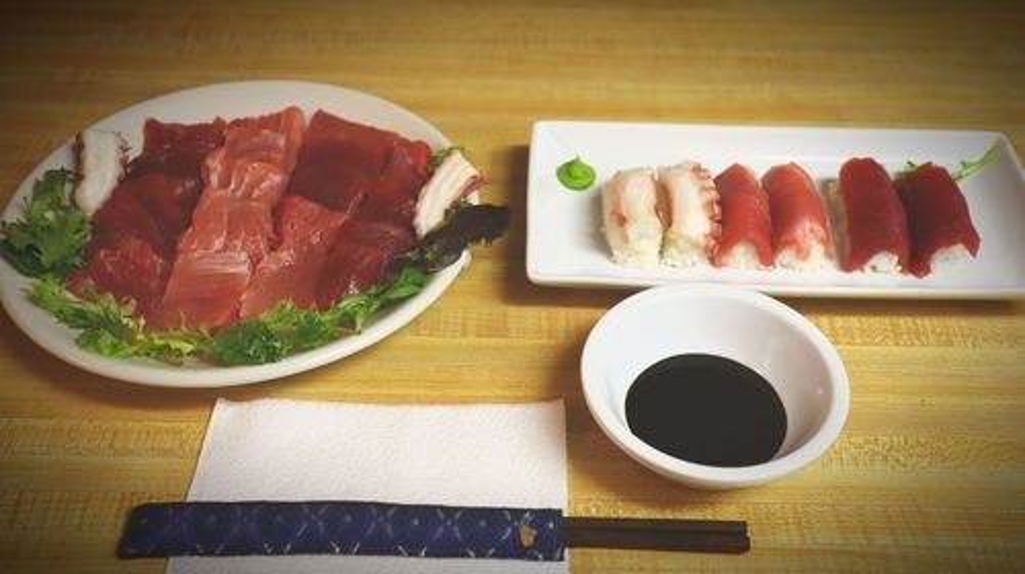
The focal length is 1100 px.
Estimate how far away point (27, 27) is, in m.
0.650
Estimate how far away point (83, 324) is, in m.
0.437
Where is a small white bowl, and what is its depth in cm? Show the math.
Position in the image: (726, 339)
Edges: (585, 345), (849, 400)
Span in the image = √((849 − 585)² + (400 − 345)²) = 270 px
Real span ≈ 10.6 cm
Distance = focal length × real span / span in the image = 1100 × 10.6 / 270 = 43.2 cm
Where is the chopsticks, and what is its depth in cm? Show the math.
Position in the image: (657, 534)
Edges: (560, 531), (749, 540)
Span in the image = √((749 − 560)² + (540 − 531)²) = 189 px
Real span ≈ 6.8 cm
Distance = focal length × real span / span in the image = 1100 × 6.8 / 189 = 39.6 cm
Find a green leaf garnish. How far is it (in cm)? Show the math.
Position in the image: (966, 165)
Edges: (900, 171), (999, 154)
Span in the image = √((999 − 900)² + (171 − 154)²) = 100 px
Real span ≈ 4.8 cm
Distance = focal length × real span / span in the image = 1100 × 4.8 / 100 = 52.8 cm
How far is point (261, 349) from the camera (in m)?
0.425
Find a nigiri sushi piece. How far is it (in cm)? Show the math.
Position in the image: (870, 220)
Edges: (857, 158), (880, 271)
Span in the image = √((880 − 857)² + (271 − 158)²) = 115 px
Real span ≈ 5.1 cm
Distance = focal length × real span / span in the image = 1100 × 5.1 / 115 = 48.8 cm
